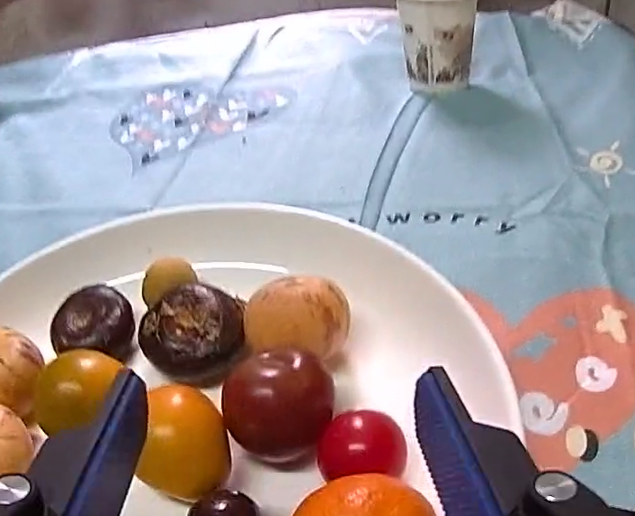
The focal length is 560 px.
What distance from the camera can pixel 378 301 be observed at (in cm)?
23.5

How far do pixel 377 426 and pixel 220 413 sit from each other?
5.3 cm

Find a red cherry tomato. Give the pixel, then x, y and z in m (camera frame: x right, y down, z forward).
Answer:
[361,445], at (0.014, 0.059, 0.168)

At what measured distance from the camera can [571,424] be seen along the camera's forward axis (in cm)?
19.5

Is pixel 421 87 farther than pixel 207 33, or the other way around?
pixel 207 33

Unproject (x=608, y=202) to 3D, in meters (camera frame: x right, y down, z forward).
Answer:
(0.168, -0.030, 0.288)

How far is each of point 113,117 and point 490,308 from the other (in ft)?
1.256

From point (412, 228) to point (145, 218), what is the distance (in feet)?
0.468

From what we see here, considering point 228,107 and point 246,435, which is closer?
point 246,435

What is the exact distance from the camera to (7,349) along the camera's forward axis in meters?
0.204

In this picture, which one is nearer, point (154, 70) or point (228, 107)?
point (228, 107)

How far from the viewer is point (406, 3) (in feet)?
1.331

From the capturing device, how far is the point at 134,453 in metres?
0.108

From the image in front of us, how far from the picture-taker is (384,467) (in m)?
0.166

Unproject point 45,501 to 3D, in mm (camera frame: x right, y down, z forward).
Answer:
(-42, 39, 74)

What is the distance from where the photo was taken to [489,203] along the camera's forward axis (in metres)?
0.309

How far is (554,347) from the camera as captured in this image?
224 mm

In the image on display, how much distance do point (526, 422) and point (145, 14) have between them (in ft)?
3.700
